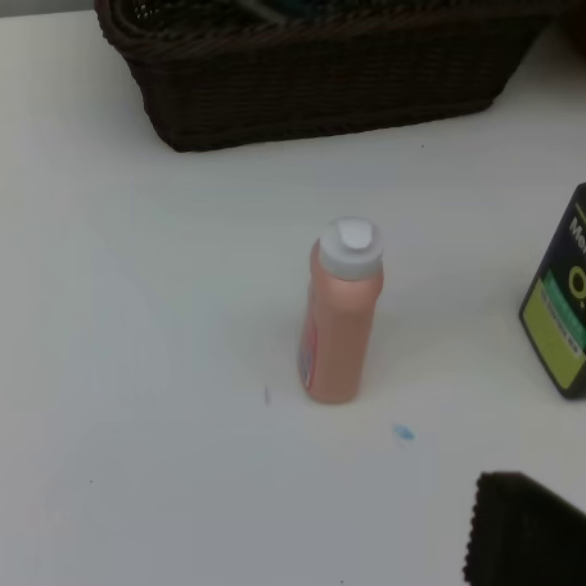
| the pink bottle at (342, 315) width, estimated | 3 cm |
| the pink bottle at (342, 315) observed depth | 36 cm |
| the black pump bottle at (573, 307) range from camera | 39 cm |
